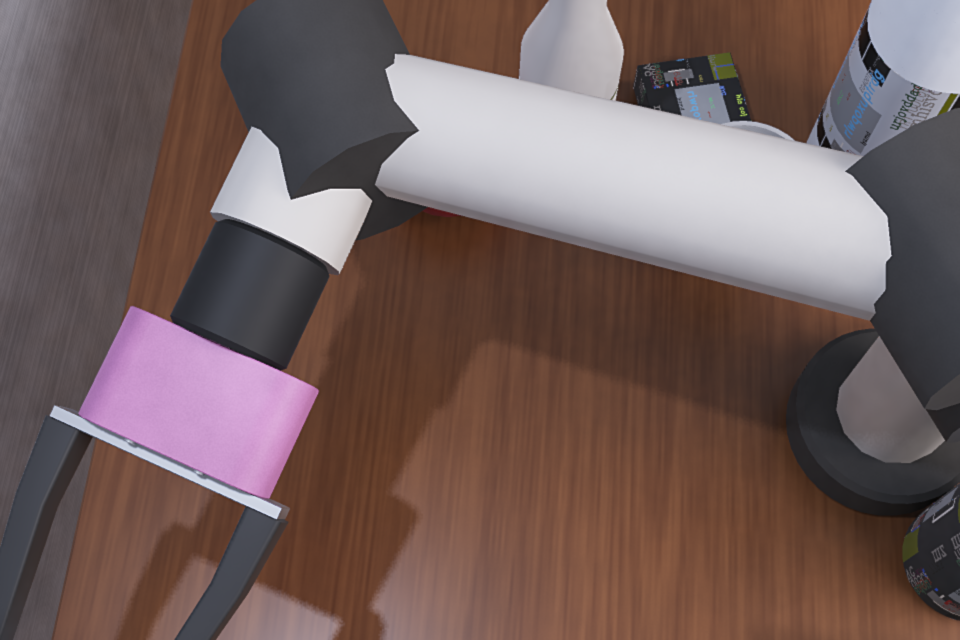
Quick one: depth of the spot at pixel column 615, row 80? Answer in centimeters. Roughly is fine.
Roughly 73 cm
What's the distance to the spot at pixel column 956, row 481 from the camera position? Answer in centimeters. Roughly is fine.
Roughly 73 cm
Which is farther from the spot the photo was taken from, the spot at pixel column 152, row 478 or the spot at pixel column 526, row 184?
The spot at pixel column 152, row 478
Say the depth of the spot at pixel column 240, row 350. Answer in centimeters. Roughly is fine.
Roughly 54 cm
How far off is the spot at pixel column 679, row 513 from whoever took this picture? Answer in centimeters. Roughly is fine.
Roughly 76 cm
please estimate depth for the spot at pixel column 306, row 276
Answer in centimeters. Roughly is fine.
Roughly 56 cm
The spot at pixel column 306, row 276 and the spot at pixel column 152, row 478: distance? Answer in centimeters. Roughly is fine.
Roughly 27 cm
